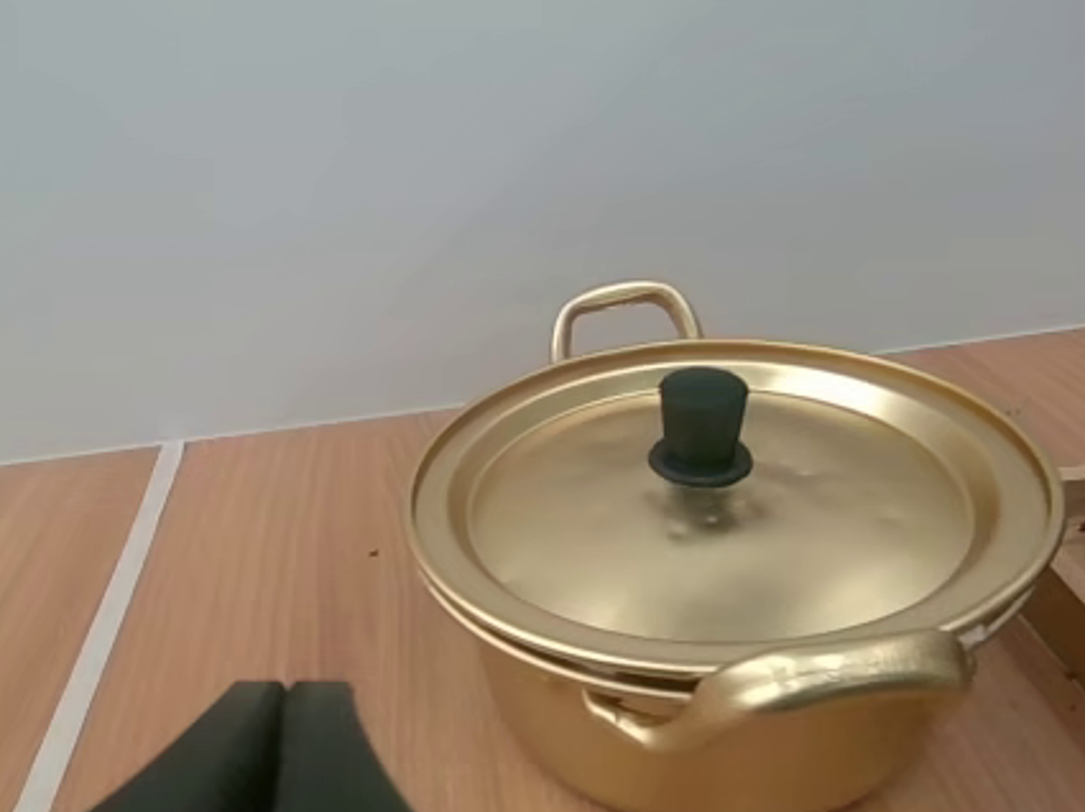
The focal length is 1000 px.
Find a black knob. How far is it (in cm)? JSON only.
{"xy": [698, 450], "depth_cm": 26.4}
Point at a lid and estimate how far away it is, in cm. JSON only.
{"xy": [675, 509], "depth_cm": 25.9}
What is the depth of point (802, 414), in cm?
30.6
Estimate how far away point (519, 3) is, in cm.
40.0
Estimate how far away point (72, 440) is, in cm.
51.0
